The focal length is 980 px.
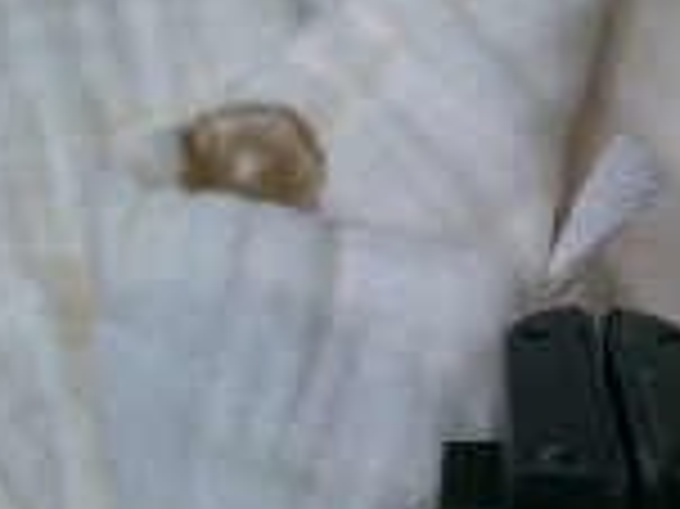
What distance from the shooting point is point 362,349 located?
0.123 metres

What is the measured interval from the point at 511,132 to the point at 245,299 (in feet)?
0.156

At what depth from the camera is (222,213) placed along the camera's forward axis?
0.137 m

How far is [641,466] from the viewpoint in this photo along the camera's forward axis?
7.8cm

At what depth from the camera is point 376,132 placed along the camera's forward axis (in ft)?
0.505

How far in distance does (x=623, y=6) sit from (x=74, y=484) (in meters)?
0.107

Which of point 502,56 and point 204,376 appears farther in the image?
point 502,56

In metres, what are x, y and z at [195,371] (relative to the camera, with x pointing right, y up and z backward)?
(-0.017, -0.015, -0.125)

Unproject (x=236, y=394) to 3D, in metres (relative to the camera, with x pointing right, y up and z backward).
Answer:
(-0.012, -0.017, -0.122)

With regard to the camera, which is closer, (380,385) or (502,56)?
(380,385)

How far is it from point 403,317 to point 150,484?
0.036 meters

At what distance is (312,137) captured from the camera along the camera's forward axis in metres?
0.157

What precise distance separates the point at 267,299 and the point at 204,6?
72mm

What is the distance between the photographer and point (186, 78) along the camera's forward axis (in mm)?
172

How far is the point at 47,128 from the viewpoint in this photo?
0.172 m

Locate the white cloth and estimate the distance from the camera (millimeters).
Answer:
[285, 227], 135 millimeters

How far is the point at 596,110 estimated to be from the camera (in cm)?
14.2

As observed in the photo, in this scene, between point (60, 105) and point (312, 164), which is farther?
point (60, 105)
